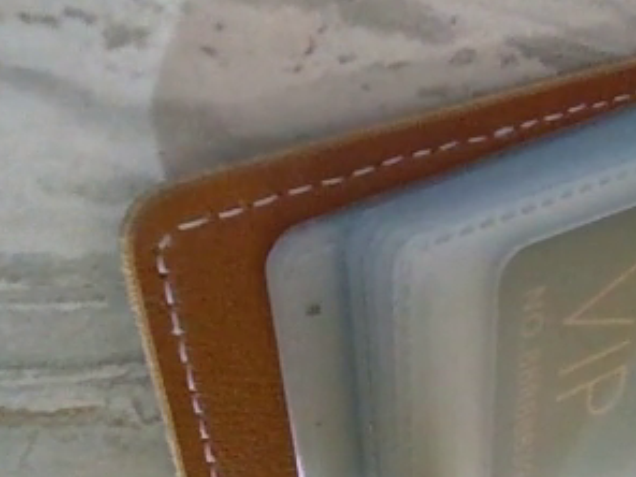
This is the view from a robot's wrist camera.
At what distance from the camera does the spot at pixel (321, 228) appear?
0.074 m
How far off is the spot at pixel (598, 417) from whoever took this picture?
0.092 m
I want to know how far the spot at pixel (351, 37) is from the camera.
0.073 m
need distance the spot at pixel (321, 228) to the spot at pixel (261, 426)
0.021 m
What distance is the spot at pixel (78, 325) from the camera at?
0.075 m
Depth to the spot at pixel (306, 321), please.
0.077 m
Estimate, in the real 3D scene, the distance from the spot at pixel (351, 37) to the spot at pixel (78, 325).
0.034 m
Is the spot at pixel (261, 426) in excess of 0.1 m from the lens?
No
